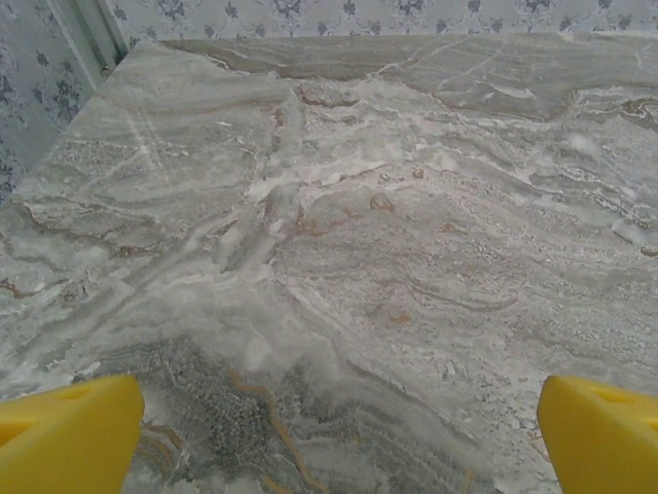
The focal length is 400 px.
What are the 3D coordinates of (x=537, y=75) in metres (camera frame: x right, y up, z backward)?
(0.160, 0.135, -0.315)

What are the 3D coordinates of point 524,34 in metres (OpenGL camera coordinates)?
(0.173, 0.193, -0.361)

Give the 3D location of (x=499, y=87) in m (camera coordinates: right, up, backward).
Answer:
(0.126, 0.122, -0.307)

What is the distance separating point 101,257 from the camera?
0.22 meters

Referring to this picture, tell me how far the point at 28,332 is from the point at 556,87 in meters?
0.37

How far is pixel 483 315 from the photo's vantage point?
0.602 ft

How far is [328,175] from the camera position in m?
0.25

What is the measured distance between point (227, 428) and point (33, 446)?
10.3 cm

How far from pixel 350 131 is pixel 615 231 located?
0.557 ft

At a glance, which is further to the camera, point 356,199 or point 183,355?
point 356,199

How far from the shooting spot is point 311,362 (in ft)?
0.57

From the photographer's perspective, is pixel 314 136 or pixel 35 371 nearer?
pixel 35 371

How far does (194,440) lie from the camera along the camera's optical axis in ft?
0.51

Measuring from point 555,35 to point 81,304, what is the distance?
1.379 feet

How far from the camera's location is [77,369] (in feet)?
0.58

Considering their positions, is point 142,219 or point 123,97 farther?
point 123,97

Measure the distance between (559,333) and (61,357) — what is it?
22.3 cm

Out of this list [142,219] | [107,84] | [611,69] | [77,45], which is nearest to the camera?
[142,219]

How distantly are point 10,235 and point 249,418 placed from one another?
0.613ft

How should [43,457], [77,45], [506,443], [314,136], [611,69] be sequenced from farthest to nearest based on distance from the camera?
[77,45] > [611,69] > [314,136] > [506,443] > [43,457]

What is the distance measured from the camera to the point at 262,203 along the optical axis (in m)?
0.24

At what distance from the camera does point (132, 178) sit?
260 mm

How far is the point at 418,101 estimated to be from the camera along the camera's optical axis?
0.30m
